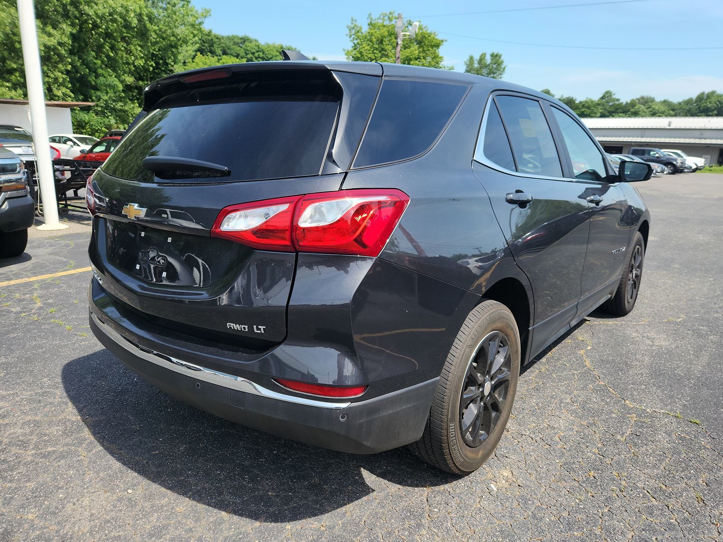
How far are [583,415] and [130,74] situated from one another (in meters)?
36.8

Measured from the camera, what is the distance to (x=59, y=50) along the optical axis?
25.7 metres

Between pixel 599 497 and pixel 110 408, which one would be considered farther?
pixel 110 408

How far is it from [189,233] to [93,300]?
3.17ft

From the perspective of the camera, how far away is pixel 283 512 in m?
2.18

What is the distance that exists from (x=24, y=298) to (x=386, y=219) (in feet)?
13.9

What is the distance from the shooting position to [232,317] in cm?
190

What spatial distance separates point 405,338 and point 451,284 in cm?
31

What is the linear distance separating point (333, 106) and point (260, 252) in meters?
0.60

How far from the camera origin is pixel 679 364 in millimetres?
3805

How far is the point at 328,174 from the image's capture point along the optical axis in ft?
5.98

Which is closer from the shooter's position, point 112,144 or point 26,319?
point 26,319

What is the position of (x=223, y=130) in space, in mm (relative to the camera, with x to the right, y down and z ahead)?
(-550, -559, 2127)

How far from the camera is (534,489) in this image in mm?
2361

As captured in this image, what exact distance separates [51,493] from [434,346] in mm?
1713

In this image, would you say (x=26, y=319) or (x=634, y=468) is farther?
(x=26, y=319)

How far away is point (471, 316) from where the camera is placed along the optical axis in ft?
7.36

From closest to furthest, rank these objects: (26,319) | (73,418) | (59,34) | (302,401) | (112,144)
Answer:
(302,401) → (73,418) → (26,319) → (112,144) → (59,34)

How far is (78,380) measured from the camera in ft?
10.6

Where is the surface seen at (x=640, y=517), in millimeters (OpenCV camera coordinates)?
(1147, 1015, 2199)

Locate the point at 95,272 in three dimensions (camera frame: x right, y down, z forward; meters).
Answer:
(-1.33, 0.01, 2.68)

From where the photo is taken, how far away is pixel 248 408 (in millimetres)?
1890

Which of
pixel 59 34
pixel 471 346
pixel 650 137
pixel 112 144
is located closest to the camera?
pixel 471 346
